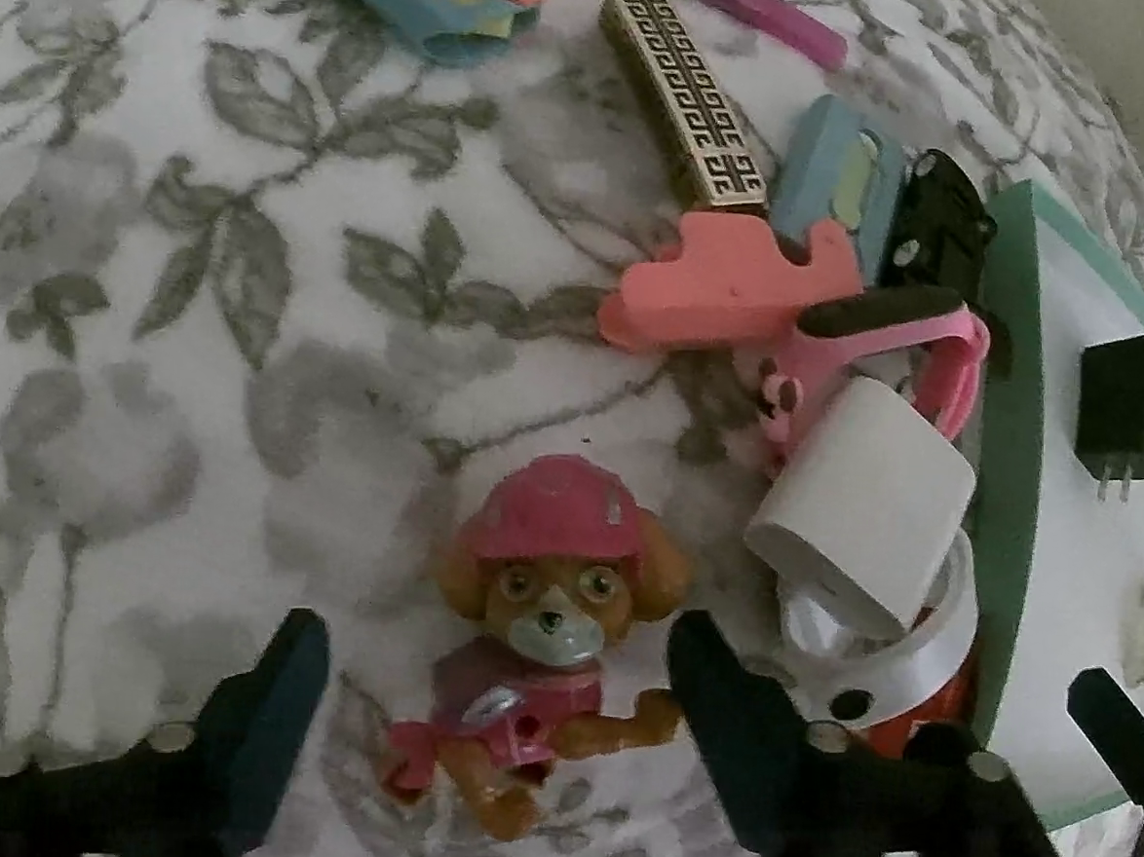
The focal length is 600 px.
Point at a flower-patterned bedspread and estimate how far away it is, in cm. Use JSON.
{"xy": [135, 312], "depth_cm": 12.9}
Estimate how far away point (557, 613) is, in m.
0.10
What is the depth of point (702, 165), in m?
0.13
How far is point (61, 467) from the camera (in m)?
0.12
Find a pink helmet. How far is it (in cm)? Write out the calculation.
Location: (557, 504)
Opposite edges: (483, 507), (637, 508)
Size in the image = sqrt((637 - 483)^2 + (508 - 507)^2) = 154 px
True size: about 2.8 cm
Depth = focal length * true size / size in the image = 600 * 2.8 / 154 = 10.9 cm
